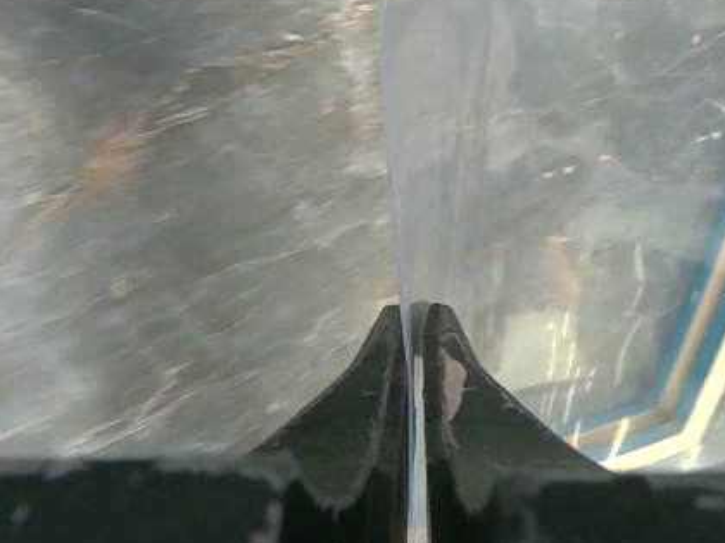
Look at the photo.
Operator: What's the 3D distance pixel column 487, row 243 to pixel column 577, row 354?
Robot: It's about 0.083 metres.
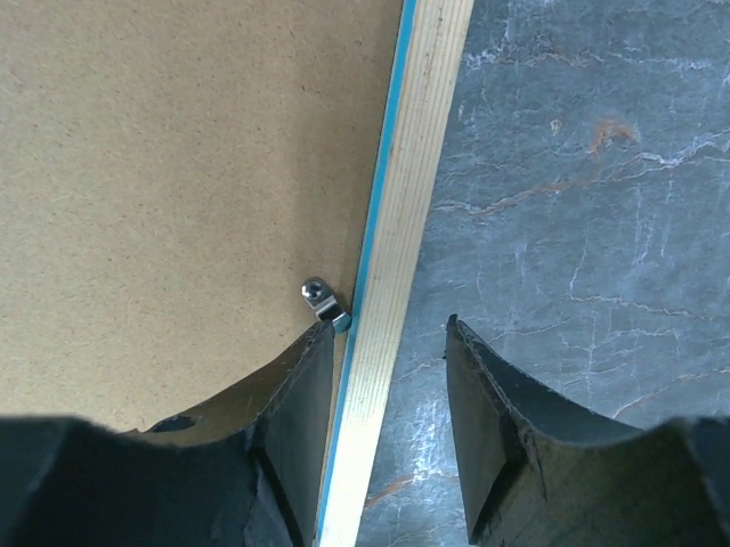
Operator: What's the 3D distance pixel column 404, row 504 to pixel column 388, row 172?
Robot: It's about 0.153 metres.
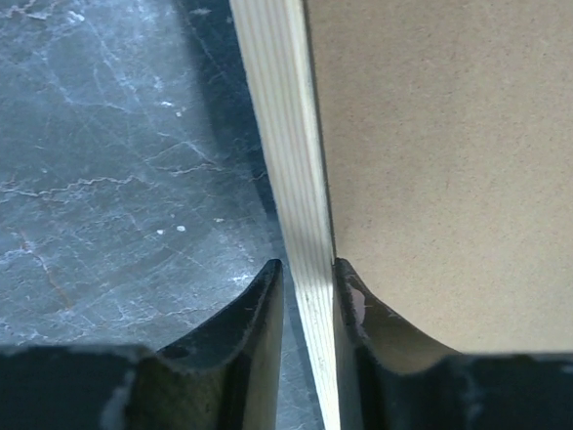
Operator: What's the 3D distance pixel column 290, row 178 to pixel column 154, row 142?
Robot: It's about 0.043 metres.
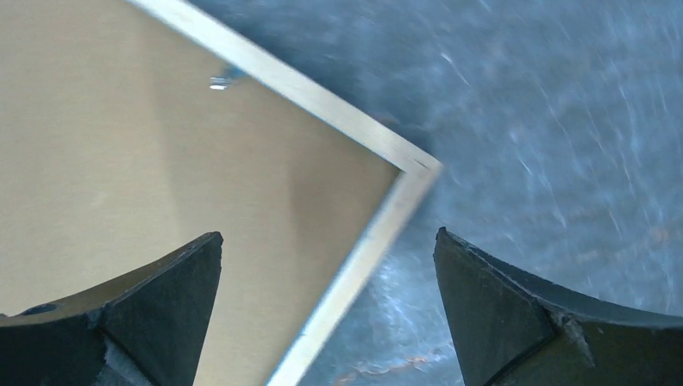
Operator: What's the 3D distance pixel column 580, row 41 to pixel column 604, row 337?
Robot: It's about 0.209 metres.
